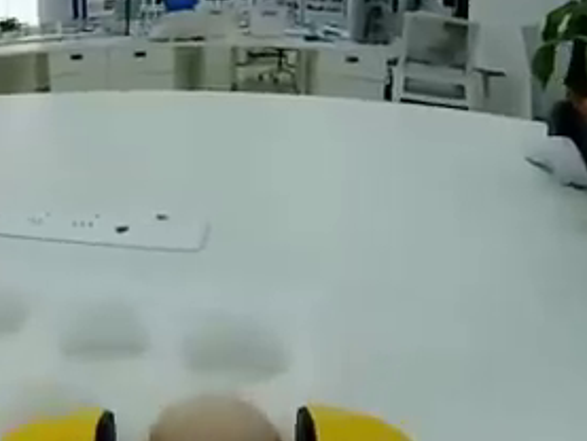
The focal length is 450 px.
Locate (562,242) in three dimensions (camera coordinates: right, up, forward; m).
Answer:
(0.237, -0.021, 0.339)

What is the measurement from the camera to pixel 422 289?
26.5 centimetres

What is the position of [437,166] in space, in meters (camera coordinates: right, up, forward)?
(0.168, 0.060, 0.498)

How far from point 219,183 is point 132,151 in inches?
5.36

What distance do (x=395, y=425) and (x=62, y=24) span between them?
658.4cm

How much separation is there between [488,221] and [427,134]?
0.297m

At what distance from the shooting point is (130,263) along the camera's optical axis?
0.263 m

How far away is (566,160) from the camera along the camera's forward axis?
485 millimetres

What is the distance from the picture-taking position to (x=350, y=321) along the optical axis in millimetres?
232

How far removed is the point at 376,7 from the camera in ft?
9.533

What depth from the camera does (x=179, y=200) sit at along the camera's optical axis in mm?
357

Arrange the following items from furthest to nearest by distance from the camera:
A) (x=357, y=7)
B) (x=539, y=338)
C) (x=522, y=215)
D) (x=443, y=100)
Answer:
(x=357, y=7) → (x=443, y=100) → (x=522, y=215) → (x=539, y=338)

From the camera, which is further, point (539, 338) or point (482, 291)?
point (482, 291)

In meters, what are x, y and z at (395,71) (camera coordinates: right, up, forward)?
(0.611, 0.843, 2.443)

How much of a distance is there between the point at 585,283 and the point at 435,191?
0.585ft

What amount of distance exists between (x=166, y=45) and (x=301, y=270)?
2330 millimetres

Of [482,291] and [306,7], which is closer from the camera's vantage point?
[482,291]

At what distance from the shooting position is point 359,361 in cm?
20.4

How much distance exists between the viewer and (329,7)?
18.900 ft

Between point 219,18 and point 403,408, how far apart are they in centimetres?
287.5

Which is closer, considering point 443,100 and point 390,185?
point 390,185

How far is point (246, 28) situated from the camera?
2910 millimetres

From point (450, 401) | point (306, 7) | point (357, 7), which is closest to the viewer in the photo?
point (450, 401)
